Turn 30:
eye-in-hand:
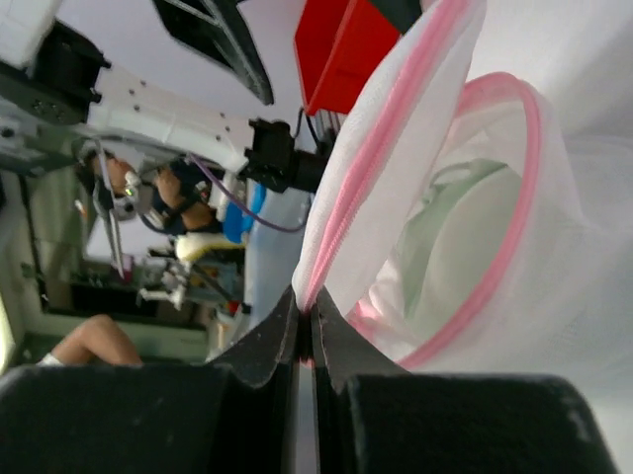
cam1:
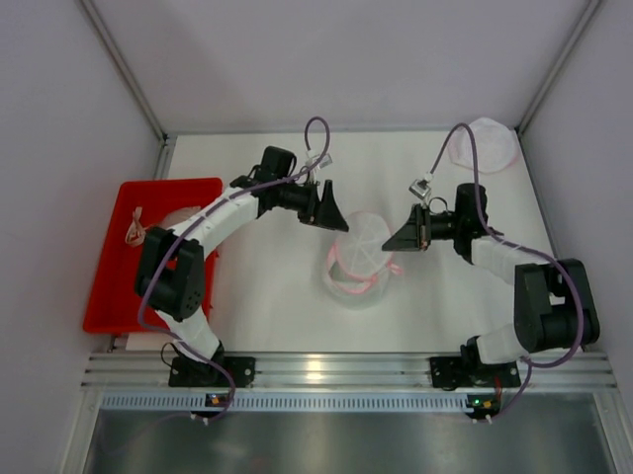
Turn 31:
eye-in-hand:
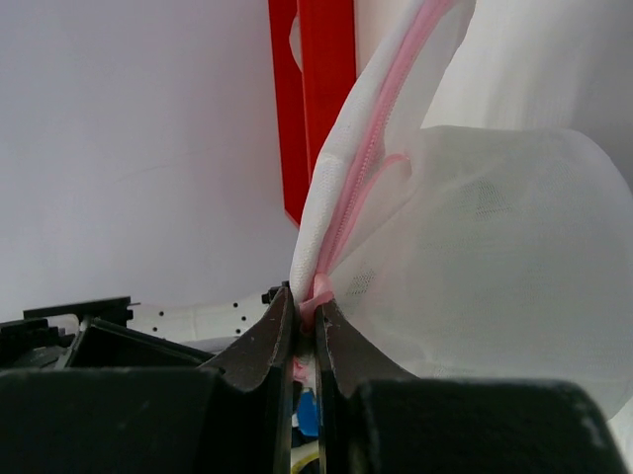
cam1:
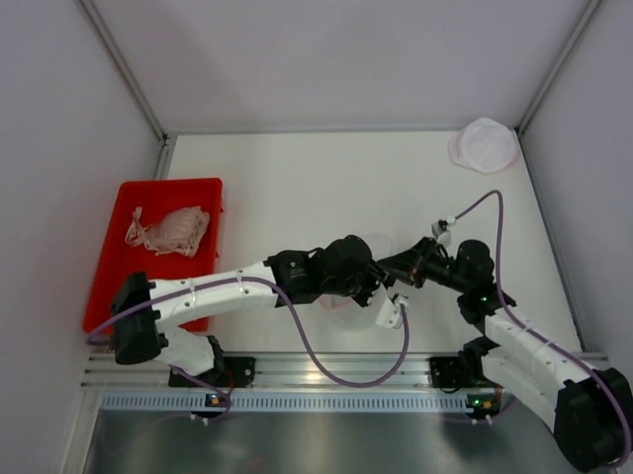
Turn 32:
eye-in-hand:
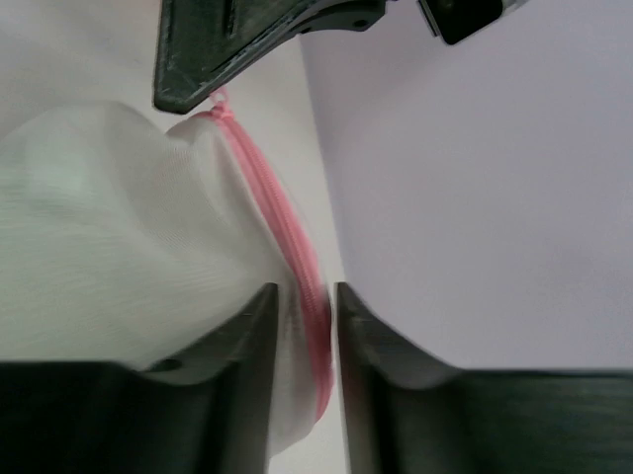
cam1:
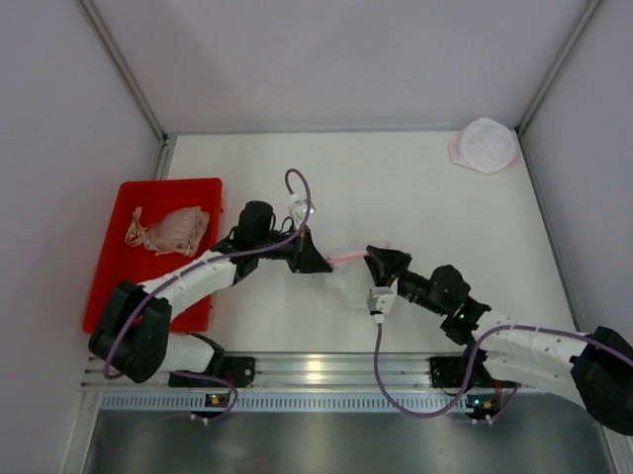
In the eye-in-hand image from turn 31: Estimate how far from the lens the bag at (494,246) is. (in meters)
0.20m
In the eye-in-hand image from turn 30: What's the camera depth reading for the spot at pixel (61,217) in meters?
4.19m
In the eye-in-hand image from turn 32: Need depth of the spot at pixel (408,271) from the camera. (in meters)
0.67m
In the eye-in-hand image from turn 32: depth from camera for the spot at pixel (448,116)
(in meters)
0.66m
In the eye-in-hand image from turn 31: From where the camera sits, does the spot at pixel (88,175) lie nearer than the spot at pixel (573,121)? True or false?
false
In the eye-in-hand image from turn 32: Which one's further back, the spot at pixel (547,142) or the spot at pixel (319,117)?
the spot at pixel (319,117)
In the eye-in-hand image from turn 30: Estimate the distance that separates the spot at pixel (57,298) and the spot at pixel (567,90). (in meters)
5.35m
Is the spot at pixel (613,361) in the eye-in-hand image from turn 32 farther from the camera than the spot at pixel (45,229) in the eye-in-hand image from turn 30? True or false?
false
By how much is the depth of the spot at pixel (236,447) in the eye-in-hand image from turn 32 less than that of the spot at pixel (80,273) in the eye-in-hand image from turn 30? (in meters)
4.38m
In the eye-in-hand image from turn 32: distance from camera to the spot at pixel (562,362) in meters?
0.56m
